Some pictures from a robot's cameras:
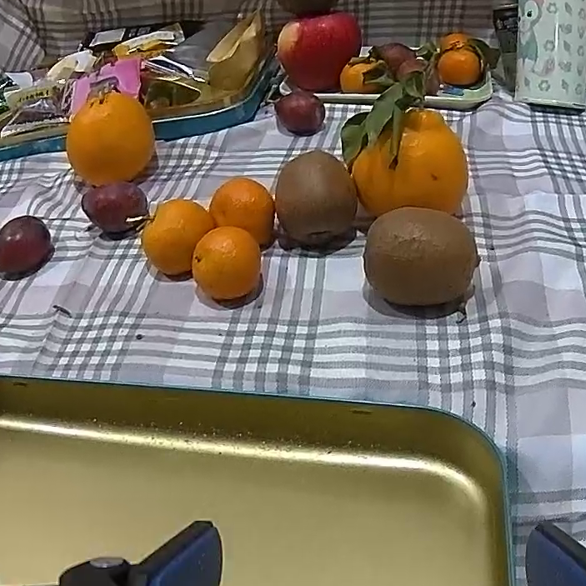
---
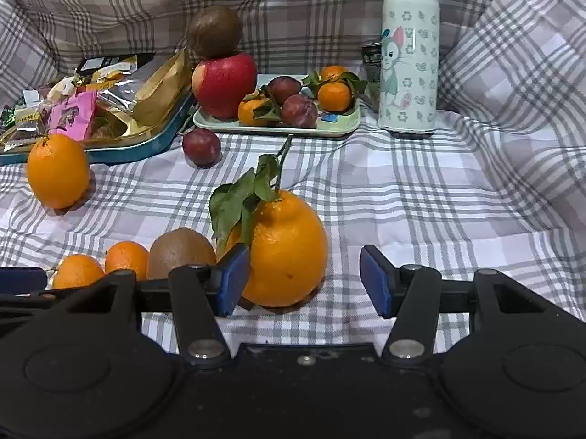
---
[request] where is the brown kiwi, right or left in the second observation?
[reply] Left.
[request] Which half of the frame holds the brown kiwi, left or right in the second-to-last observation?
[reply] Right.
